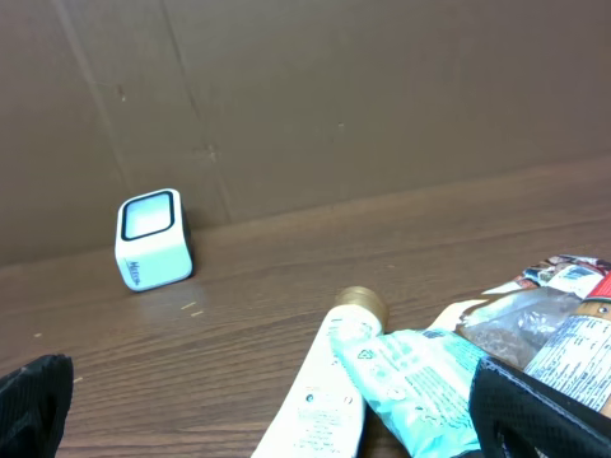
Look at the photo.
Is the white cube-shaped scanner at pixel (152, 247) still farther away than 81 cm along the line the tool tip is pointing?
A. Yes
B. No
B

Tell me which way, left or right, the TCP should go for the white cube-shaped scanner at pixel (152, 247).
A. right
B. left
B

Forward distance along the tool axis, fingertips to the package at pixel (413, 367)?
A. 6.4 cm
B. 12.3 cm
B

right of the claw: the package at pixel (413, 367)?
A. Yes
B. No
A

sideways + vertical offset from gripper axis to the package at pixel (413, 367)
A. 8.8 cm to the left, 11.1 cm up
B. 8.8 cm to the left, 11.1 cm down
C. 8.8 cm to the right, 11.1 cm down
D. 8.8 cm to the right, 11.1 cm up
C

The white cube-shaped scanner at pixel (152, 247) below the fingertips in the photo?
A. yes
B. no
B

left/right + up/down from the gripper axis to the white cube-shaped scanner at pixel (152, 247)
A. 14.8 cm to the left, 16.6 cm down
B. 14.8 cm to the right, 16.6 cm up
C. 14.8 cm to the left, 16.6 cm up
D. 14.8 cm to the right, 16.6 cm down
A

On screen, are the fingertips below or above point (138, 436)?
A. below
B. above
B

